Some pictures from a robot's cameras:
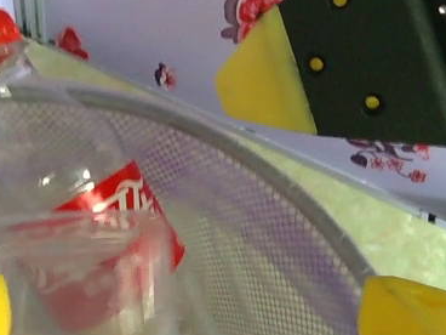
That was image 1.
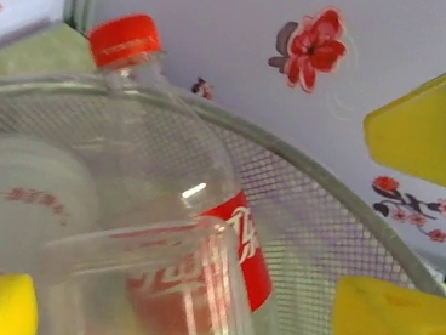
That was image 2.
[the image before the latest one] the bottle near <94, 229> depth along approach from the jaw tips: 6.4 cm
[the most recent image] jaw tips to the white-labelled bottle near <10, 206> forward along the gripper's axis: 6.4 cm
